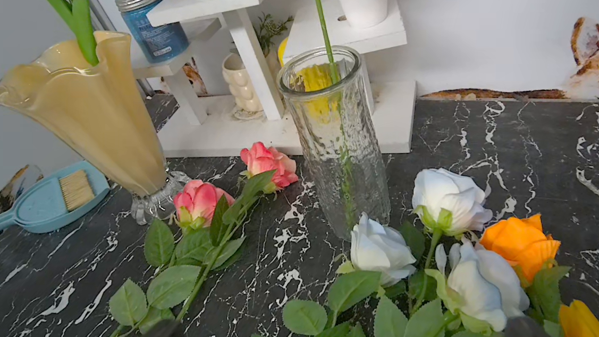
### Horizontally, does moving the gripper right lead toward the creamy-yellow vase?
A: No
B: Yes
A

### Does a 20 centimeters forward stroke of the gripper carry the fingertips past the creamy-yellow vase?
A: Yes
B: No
B

